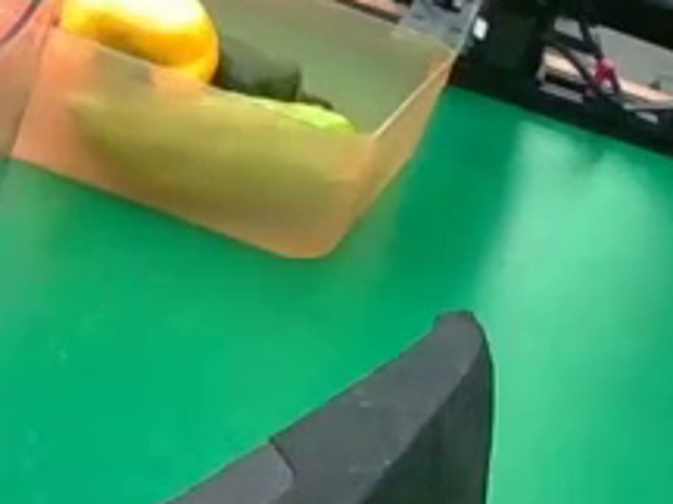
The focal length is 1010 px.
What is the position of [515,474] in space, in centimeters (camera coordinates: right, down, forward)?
(6.7, 8.3, 37.7)

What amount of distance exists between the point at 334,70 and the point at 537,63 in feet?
0.657

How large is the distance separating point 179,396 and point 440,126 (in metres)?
0.347

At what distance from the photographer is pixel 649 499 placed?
37.8cm

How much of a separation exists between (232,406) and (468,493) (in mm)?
292

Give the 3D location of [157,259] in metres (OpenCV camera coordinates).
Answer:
(-0.070, 0.002, 0.456)

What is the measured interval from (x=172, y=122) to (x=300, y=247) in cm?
7.7

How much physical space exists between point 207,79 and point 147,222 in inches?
3.48

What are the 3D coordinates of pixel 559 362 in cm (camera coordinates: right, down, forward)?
(10.0, 5.0, 45.1)

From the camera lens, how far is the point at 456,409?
0.089 metres

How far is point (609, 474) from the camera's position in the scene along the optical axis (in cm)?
38.8

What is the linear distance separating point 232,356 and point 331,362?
38 millimetres

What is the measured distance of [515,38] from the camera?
2.389ft

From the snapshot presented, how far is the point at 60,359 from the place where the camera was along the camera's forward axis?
1.267 feet

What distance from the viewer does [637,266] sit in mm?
559

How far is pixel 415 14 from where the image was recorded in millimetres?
821

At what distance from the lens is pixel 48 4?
450mm

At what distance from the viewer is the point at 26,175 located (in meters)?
0.491
